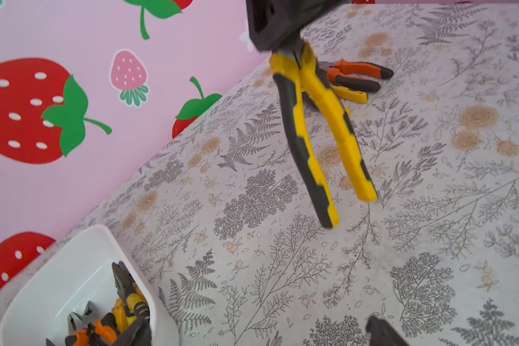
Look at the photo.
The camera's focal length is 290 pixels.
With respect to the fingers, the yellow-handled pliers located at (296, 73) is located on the right.
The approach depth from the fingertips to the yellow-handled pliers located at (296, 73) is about five inches.
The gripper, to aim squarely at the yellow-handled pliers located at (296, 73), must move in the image up.
